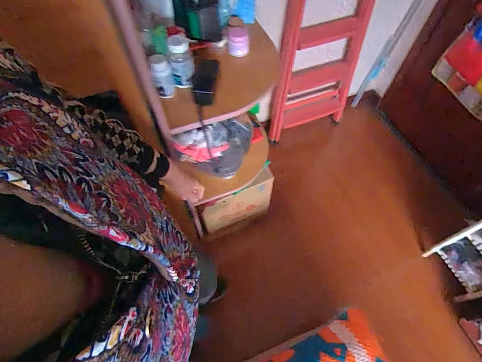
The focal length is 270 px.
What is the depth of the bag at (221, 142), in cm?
99.8
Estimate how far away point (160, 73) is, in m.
0.682
